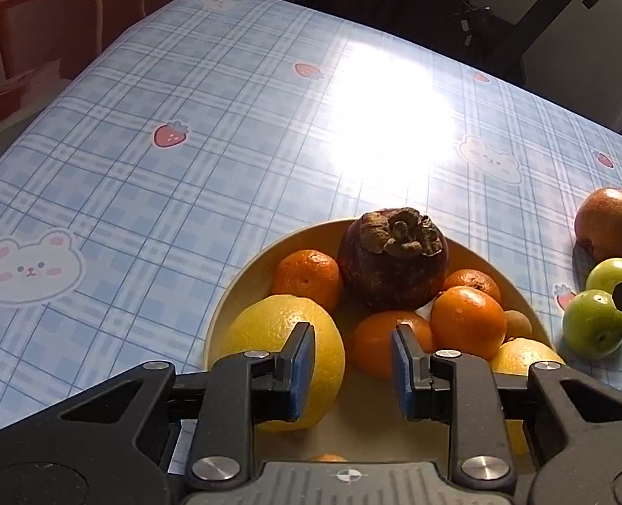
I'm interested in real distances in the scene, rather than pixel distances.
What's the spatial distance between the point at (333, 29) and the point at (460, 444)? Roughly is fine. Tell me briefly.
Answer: Around 50cm.
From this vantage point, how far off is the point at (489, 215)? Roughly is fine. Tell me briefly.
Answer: 34cm.
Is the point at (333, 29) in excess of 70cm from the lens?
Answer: No
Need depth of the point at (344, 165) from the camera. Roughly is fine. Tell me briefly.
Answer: Looks like 33cm.
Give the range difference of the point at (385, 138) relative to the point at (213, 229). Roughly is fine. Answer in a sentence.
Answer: It's 9cm farther away.
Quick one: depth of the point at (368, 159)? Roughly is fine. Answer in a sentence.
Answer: It's roughly 34cm from the lens.
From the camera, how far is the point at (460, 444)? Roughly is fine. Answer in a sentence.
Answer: It's 7cm away.
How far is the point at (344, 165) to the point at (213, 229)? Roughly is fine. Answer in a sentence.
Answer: It's about 11cm.
